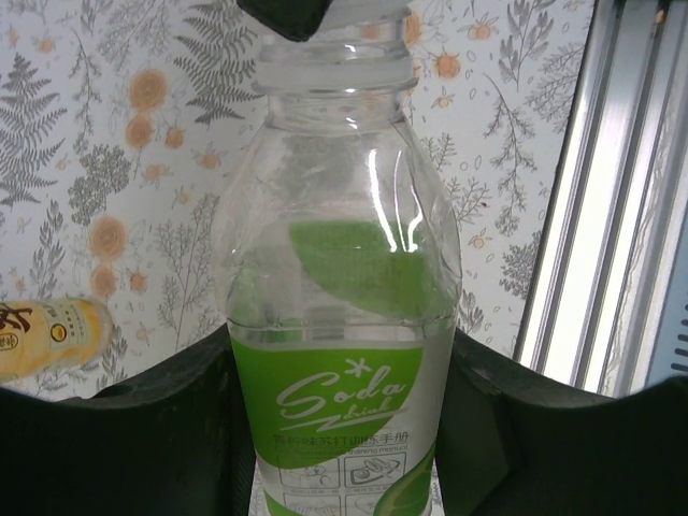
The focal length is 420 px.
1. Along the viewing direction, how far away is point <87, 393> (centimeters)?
40.4 centimeters.
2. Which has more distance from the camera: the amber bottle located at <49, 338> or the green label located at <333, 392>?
The amber bottle.
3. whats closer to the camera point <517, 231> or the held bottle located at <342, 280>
The held bottle located at <342, 280>.
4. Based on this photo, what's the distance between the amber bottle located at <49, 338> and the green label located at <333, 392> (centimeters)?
33.1 centimeters.
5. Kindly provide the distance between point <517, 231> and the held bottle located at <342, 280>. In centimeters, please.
28.4 centimeters.
